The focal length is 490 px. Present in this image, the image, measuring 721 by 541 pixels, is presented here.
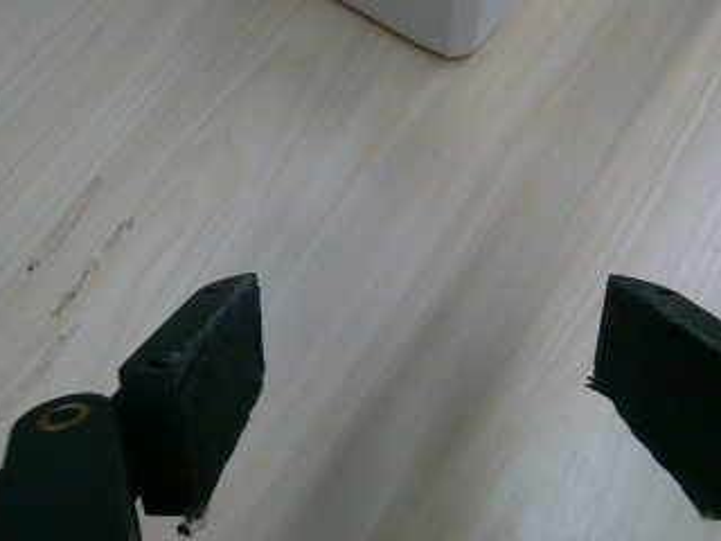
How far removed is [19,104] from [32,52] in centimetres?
2.9

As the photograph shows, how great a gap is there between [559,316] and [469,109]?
0.312 feet

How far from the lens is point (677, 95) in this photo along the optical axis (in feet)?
0.643

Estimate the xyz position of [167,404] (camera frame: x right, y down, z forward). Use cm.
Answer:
(-2.7, 1.9, 6.9)

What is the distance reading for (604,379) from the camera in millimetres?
97

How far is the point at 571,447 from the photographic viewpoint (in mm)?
169

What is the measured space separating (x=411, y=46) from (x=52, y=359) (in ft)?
0.664

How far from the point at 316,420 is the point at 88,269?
0.117m

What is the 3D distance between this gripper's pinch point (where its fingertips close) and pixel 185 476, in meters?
0.062

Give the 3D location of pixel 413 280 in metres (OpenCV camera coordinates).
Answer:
(0.021, 0.004, 0.193)

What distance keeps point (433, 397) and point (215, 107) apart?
160mm

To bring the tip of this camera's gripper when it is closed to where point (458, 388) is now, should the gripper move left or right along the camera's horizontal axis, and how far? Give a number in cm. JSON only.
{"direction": "right", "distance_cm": 2.1}

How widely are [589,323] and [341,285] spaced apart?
3.78 inches

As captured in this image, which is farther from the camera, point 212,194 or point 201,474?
point 212,194

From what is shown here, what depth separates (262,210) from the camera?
0.688 feet

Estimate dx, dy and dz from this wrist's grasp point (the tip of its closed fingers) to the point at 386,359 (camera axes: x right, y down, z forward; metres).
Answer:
(-0.006, 0.026, 0.074)

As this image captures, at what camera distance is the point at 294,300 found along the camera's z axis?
7.78 inches

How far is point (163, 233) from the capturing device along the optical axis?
21.4 centimetres

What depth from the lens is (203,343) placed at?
7.7 centimetres

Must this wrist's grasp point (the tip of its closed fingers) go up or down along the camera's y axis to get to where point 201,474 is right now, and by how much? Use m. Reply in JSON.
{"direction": "down", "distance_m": 0.023}

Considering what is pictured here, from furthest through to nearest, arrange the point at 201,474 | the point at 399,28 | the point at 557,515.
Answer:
the point at 399,28
the point at 557,515
the point at 201,474

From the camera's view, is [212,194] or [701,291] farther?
[212,194]

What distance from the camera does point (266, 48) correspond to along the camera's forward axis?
230mm

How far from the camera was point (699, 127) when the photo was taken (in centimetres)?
19.1

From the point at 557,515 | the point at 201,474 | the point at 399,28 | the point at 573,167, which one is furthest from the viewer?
the point at 399,28

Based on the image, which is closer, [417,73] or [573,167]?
[573,167]

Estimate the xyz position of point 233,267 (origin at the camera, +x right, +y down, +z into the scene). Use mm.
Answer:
(-52, -1, 205)
